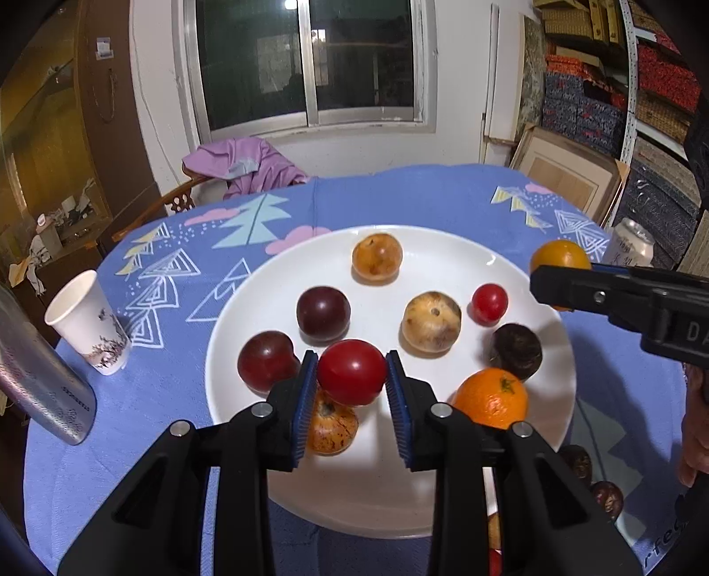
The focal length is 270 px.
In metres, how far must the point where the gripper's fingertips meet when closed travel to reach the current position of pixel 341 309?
0.061

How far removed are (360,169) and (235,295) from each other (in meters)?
1.182

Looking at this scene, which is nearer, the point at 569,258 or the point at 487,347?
the point at 569,258

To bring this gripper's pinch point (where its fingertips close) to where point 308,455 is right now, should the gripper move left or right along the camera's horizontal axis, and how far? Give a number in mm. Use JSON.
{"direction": "left", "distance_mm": 24}

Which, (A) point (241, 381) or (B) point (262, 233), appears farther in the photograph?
(B) point (262, 233)

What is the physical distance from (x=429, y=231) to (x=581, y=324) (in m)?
0.189

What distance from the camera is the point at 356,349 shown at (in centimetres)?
11.1

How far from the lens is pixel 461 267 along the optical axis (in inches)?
9.49

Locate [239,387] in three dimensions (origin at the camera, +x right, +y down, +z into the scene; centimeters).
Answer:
(-7.2, 6.2, 15.9)

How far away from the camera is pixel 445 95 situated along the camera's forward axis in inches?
39.74

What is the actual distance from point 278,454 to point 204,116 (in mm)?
1456

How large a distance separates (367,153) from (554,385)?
1256mm

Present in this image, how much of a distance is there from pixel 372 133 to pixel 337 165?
0.746 feet

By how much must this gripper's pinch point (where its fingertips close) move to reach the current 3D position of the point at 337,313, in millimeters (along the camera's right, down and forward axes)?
(-8, -20, 54)

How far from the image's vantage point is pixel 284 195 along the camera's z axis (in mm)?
407

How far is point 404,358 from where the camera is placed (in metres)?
0.188

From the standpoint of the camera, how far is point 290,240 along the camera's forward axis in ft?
1.032

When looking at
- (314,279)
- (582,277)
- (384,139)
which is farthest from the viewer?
(384,139)

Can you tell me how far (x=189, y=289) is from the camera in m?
0.263

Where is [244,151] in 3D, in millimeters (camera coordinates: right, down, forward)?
(-369, -491, 814)

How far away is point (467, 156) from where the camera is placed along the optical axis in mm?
1240

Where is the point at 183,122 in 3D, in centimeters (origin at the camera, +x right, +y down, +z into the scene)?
(-74.4, -75.6, 87.2)

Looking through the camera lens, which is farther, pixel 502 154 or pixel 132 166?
pixel 502 154

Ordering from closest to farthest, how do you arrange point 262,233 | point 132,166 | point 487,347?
point 487,347 < point 262,233 < point 132,166

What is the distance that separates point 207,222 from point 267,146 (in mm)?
624

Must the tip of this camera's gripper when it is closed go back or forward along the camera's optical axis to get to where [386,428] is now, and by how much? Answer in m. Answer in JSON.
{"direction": "forward", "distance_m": 0.020}

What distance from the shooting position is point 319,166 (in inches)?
46.14
